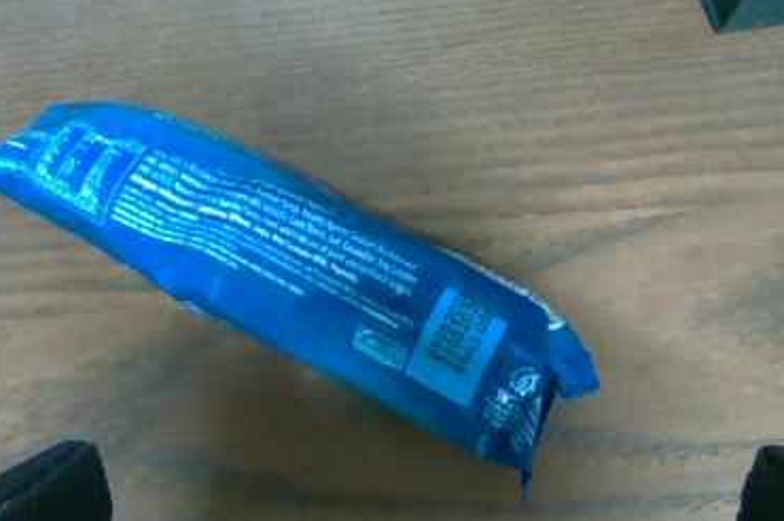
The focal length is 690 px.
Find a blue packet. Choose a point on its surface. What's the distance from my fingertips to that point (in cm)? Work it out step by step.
Where the fingertips would meet: at (412, 483), depth ~ 9.5 cm
Blue packet: at (236, 234), depth ~ 17.6 cm
Forward = object depth - fingertip depth = 17.6 - 9.5 = 8.1 cm
Right of the fingertips ~ -4.6 cm
Down from the fingertips ~ -3.5 cm
Distance = sqrt(forward**2 + right**2 + down**2) = sqrt(8.1**2 + (-4.6)**2 + (-3.5)**2) = 10.0 cm
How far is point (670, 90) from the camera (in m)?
0.241
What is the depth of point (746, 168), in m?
0.228
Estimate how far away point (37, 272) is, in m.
0.212
